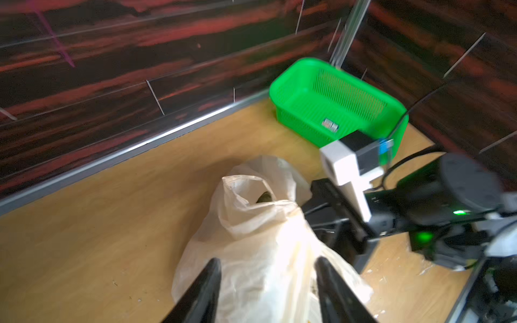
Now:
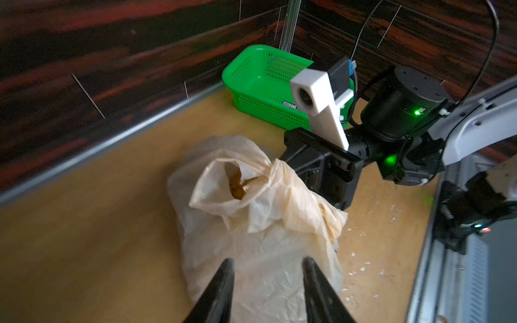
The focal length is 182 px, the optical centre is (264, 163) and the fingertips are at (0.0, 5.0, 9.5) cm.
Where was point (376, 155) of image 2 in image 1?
[405, 228]
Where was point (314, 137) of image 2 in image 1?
[338, 195]
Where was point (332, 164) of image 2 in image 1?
[349, 230]
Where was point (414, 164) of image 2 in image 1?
[451, 249]
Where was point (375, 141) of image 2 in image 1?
[406, 217]
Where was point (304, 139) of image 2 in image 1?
[327, 194]
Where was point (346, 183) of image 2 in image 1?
[357, 254]
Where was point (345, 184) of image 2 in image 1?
[356, 255]
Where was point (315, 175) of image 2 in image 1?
[330, 234]
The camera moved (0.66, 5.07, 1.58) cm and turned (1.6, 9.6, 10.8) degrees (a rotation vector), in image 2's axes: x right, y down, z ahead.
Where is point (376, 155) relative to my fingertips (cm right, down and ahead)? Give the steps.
Match in image 1: (405, 228)
Lens distortion: small, but non-square pixels can throw off triangulation
Depth ≈ 23.8 cm
Right of the camera = (x - centre x) · depth / focal length = (376 - 264) · 23.8 / 182 = 14.6 cm
Down from the camera = (y - centre y) · depth / focal length = (155 - 163) · 23.8 / 182 = -1.0 cm
Offset = (right, down, depth) - fingertips = (14.6, -1.0, 23.8) - (0.0, 5.0, 9.5) = (14.6, -6.0, 14.3) cm
Would closing now pinch that exact spot? no
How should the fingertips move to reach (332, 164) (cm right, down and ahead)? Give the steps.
Match in image 1: (349, 230)
Lens distortion: small, but non-square pixels can throw off triangulation
Depth ≈ 20.3 cm
Right of the camera = (x - centre x) · depth / focal length = (332 - 264) · 20.3 / 182 = 7.6 cm
Down from the camera = (y - centre y) · depth / focal length = (164 - 163) · 20.3 / 182 = 0.1 cm
Offset = (right, down, depth) - fingertips = (7.6, 0.1, 20.3) - (0.0, 5.0, 9.5) = (7.6, -4.9, 10.8) cm
Would closing now pinch that exact spot? no
